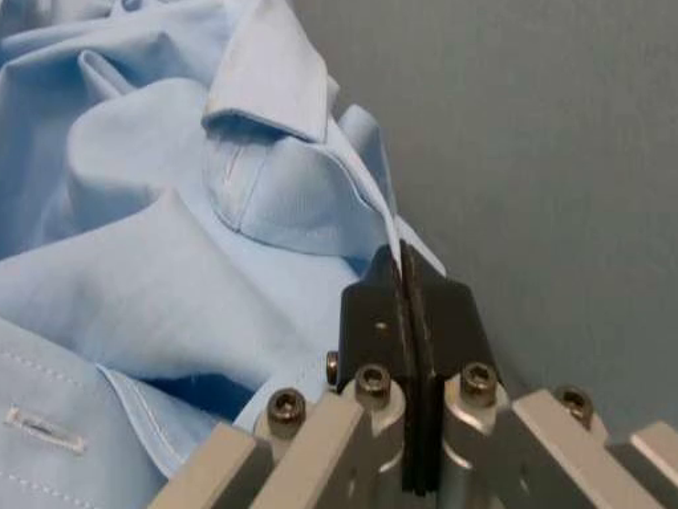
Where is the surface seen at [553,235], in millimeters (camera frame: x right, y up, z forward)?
(183, 12, 360)

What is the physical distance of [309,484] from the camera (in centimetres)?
6.5

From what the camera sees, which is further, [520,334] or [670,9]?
[520,334]

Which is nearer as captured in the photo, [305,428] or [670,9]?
[305,428]

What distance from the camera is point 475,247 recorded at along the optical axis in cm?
40.5

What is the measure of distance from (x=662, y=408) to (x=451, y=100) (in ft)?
0.867

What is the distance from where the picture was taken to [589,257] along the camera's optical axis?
34.7cm

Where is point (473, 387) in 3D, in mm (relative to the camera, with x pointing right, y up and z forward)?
(28, -21, 88)

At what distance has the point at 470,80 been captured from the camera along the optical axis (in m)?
0.371

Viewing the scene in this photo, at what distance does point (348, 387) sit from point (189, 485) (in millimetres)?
36

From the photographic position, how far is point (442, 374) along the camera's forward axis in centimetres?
9.3

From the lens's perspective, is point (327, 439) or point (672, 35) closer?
point (327, 439)

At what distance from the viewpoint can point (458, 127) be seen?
0.387m

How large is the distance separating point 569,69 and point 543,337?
0.576 feet

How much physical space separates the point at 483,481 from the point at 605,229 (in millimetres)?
312

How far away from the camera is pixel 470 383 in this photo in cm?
8.8

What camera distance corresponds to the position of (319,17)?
444 millimetres
